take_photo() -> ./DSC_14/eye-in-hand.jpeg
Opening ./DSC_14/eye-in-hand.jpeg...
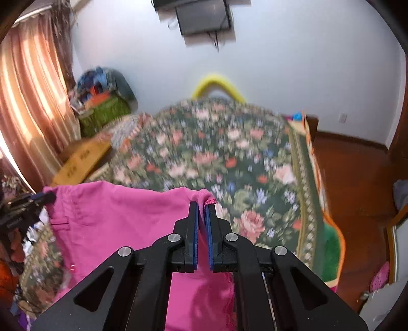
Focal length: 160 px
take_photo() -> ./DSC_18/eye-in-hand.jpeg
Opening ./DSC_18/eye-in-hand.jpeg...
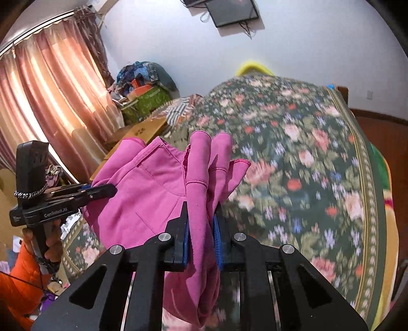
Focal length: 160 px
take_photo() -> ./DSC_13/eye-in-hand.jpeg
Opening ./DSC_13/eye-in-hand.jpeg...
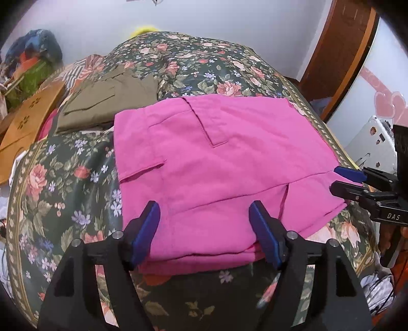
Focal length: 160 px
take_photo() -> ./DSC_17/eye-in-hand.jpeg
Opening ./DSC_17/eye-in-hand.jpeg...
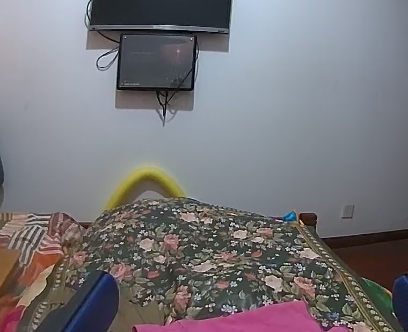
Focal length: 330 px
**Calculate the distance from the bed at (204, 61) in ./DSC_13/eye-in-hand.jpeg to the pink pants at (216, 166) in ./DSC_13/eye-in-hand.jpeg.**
roughly 34 cm

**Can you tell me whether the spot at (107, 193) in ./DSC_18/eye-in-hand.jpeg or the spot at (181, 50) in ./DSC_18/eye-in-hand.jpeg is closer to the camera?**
the spot at (107, 193) in ./DSC_18/eye-in-hand.jpeg

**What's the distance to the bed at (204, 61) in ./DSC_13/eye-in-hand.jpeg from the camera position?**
roughly 34 cm

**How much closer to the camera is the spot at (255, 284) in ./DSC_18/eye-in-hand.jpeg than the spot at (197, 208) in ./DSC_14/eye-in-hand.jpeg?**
7 cm

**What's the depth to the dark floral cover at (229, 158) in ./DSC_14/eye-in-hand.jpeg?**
roughly 40 cm

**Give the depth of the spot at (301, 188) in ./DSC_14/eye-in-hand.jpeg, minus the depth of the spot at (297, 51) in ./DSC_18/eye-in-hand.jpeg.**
-56 cm

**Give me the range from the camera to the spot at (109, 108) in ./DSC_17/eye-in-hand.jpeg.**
roughly 169 cm

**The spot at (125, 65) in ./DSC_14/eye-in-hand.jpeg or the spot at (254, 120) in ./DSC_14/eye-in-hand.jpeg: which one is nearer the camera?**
the spot at (254, 120) in ./DSC_14/eye-in-hand.jpeg

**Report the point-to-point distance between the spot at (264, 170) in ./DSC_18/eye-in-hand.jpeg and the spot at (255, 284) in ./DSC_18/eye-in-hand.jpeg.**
roughly 27 cm

